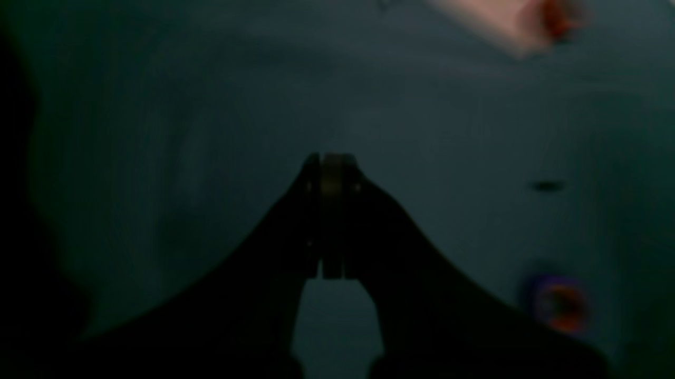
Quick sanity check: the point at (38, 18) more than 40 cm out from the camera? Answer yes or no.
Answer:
no
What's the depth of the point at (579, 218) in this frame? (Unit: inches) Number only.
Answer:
10.7
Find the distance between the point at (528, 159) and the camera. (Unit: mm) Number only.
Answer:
272
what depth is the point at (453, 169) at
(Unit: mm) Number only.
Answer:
253
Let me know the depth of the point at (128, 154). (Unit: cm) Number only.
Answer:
20.9
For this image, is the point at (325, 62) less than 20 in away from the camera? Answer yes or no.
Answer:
yes
